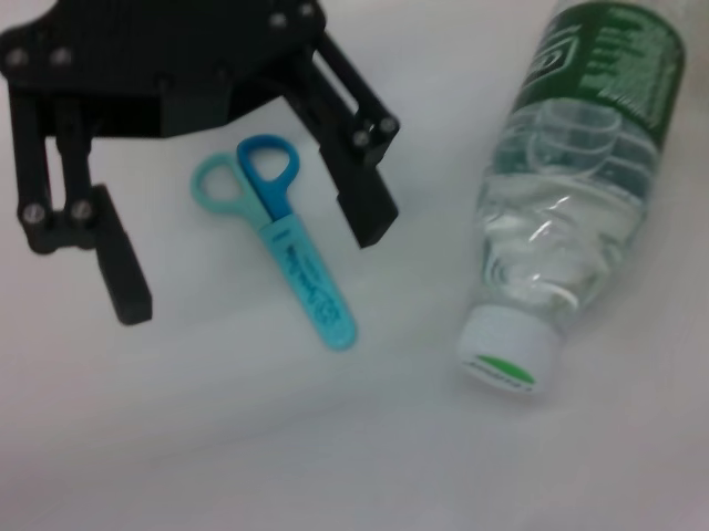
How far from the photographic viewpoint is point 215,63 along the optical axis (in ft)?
0.578

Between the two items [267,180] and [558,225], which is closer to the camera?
[558,225]

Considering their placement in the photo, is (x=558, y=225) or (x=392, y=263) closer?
(x=558, y=225)

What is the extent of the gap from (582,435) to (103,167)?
10.07 inches

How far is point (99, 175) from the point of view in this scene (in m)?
0.338

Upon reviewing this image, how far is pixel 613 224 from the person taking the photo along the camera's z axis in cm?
22.3

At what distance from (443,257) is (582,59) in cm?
9.2

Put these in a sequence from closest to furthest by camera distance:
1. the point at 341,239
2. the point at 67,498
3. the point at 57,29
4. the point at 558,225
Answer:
the point at 57,29 → the point at 558,225 → the point at 67,498 → the point at 341,239

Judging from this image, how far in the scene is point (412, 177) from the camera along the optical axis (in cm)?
30.5

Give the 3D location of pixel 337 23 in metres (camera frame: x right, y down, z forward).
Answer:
(-0.013, -0.132, 0.366)

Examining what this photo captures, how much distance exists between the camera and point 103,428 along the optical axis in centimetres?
26.7

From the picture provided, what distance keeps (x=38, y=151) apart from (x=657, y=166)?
19.9 cm

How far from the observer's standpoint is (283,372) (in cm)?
26.6

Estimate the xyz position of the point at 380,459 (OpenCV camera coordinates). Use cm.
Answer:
(0.7, 7.0, 24.3)

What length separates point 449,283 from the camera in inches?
10.79

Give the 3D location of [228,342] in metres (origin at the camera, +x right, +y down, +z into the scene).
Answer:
(-0.055, 0.031, 0.277)

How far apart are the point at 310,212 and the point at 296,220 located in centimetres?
1.2

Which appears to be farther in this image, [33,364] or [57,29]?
[33,364]

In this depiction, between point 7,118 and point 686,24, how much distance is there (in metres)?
0.337

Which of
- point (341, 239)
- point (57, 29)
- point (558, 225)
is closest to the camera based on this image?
point (57, 29)

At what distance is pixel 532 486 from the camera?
0.230 metres

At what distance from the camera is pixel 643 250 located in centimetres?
26.7

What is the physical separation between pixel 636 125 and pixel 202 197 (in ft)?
0.618
